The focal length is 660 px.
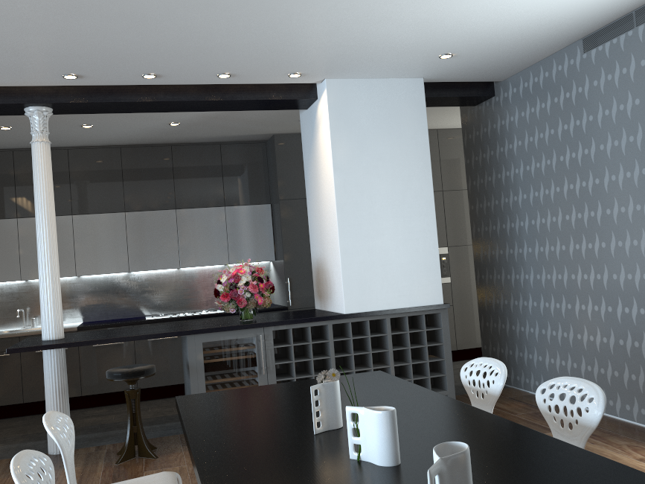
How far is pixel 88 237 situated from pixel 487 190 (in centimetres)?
457

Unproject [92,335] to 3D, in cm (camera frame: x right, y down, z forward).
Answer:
(-196, 79, 558)

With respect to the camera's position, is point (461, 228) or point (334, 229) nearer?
point (334, 229)

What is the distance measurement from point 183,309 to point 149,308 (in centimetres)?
42

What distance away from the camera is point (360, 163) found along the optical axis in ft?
19.1

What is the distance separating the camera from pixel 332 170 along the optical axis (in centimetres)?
575

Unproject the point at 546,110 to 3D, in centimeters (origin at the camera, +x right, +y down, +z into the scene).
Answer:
(194, -114, 577)

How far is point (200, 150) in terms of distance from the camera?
26.6 ft

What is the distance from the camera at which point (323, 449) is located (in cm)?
236

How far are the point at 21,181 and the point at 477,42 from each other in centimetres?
533

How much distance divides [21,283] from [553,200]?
604 centimetres

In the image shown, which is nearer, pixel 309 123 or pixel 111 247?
pixel 309 123

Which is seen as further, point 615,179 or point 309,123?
point 309,123

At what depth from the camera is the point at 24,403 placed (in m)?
7.07

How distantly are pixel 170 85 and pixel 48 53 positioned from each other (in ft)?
4.26

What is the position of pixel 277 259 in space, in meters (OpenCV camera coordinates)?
(-0.57, 0.22, 8.27)

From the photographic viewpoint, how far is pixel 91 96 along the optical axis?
217 inches

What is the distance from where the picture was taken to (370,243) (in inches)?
229

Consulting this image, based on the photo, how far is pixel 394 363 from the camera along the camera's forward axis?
5.93 metres

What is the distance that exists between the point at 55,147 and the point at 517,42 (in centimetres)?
532

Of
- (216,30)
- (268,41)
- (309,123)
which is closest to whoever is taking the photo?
(216,30)

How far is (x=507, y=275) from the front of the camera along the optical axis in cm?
656

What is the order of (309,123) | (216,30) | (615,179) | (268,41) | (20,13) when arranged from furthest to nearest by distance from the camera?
1. (309,123)
2. (615,179)
3. (268,41)
4. (216,30)
5. (20,13)
